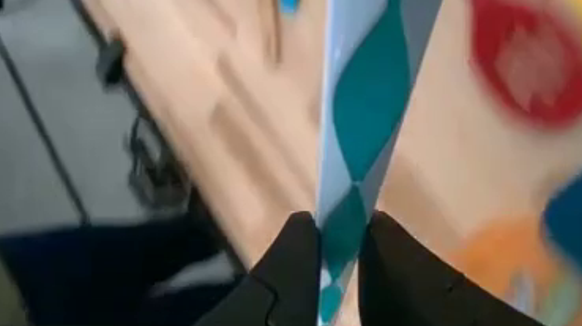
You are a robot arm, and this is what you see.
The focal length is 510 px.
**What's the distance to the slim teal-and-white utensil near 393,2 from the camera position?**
0.064 meters

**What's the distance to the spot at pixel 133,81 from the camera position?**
0.545 meters

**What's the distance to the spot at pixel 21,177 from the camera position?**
2.627 meters

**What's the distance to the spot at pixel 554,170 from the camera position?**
0.300 meters

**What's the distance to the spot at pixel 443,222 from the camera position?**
0.346 meters

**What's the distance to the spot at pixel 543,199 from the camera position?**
0.305 meters

